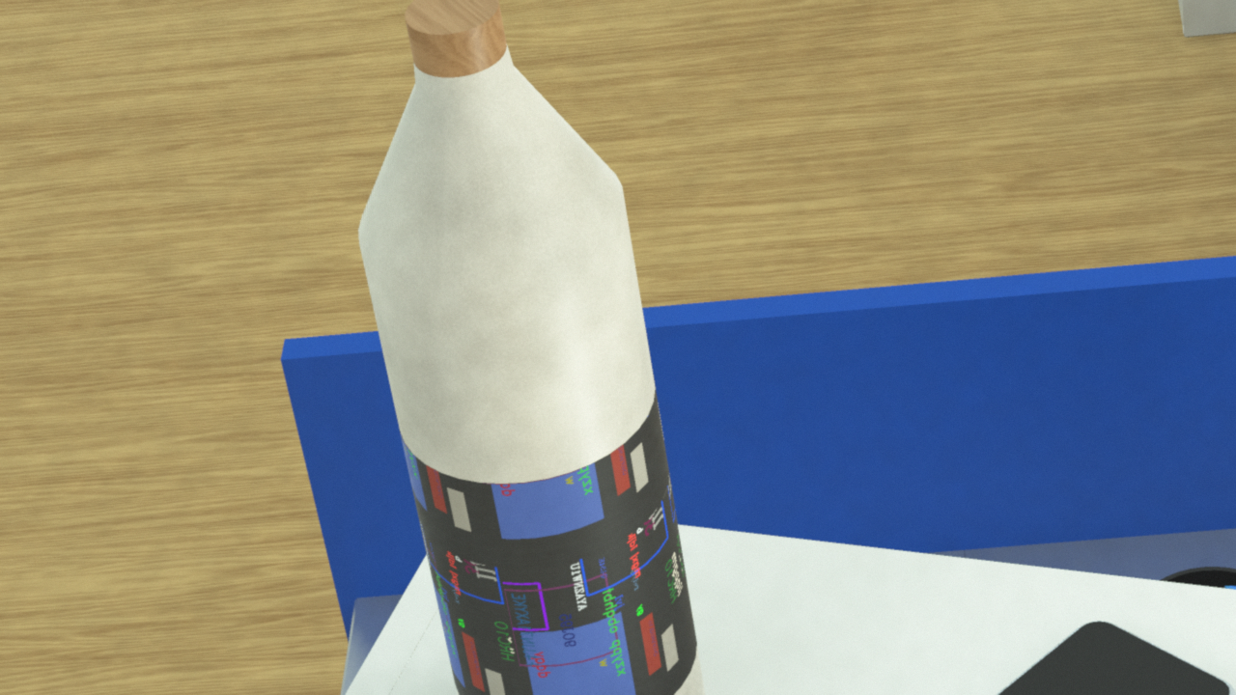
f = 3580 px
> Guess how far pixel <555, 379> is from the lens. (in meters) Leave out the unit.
1.16
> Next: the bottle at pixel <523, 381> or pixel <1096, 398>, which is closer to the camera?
bottle at pixel <523, 381>
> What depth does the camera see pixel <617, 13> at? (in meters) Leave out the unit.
4.27
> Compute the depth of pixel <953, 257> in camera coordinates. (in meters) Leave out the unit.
3.77
